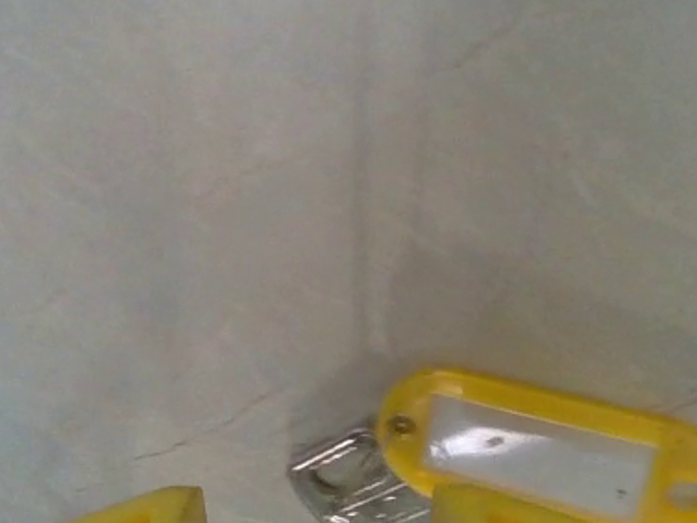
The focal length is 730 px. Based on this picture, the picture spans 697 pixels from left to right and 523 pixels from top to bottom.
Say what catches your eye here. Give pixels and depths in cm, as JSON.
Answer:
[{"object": "yellow-tagged key", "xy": [350, 485], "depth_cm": 12.1}]

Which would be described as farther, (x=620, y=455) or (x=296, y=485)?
(x=296, y=485)

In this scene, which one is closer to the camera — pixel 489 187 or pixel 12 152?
pixel 489 187

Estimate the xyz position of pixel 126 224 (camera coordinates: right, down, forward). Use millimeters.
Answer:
(-35, -6, 114)

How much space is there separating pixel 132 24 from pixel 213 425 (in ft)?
0.223

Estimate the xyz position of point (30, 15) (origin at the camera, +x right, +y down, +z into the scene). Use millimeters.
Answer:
(-47, -36, 103)

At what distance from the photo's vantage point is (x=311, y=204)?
102mm

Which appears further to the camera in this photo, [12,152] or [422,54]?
[12,152]

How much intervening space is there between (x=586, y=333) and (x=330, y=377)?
3.9cm

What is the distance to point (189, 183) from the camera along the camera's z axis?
0.107 m

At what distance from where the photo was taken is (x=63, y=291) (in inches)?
4.90

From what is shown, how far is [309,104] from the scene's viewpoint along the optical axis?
3.78 inches

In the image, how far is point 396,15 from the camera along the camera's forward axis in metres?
0.088

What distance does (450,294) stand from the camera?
4.00 inches

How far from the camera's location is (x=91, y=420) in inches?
5.36

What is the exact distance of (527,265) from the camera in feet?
0.316

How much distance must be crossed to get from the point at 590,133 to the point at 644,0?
15 mm
